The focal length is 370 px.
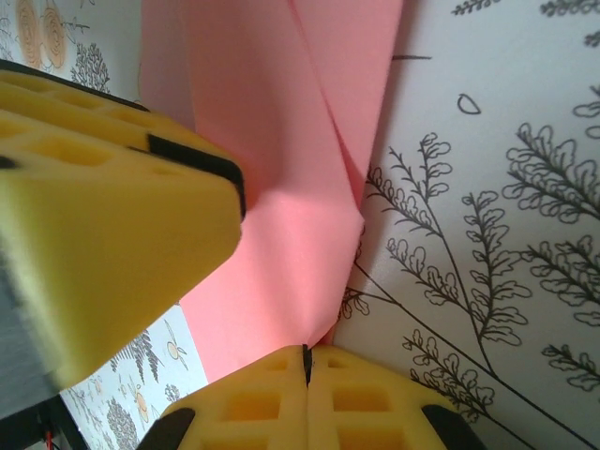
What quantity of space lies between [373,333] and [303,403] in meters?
0.024

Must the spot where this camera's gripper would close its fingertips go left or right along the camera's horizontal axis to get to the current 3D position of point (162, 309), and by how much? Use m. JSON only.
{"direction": "left", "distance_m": 0.026}

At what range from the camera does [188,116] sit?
0.366ft

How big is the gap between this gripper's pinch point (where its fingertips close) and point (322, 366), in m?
0.017

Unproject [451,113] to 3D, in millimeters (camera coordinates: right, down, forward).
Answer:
(25, -18, 61)

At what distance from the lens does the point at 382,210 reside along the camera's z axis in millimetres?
73

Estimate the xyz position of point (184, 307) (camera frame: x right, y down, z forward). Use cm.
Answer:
(-4.4, 3.1, 13.6)

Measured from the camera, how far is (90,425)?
294 millimetres

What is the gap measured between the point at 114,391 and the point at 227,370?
146mm

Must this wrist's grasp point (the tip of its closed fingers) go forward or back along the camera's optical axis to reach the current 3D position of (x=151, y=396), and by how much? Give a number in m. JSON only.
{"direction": "forward", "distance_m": 0.091}

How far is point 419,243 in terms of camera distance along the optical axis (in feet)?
0.228

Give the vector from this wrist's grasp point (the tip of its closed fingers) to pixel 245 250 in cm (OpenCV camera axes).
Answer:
(-1.7, -2.8, 0.9)

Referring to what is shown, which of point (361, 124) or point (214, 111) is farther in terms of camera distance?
point (214, 111)

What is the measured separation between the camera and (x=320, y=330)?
0.088 m

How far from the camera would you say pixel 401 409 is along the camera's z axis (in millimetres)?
62

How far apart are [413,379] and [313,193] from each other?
4.5cm

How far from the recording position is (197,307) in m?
0.130

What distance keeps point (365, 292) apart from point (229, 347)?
0.203ft

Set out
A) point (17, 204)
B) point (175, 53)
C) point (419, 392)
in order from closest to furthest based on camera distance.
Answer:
point (17, 204)
point (419, 392)
point (175, 53)

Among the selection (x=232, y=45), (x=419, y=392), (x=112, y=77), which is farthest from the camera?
(x=112, y=77)

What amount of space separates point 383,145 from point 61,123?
66 millimetres

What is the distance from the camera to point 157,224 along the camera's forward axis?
2.37 inches

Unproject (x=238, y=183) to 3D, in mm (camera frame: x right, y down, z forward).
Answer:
(-15, -9, 83)

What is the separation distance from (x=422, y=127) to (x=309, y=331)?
55 millimetres

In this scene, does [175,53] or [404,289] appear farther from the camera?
[175,53]

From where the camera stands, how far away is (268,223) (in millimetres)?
92

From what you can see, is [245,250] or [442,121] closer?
[442,121]
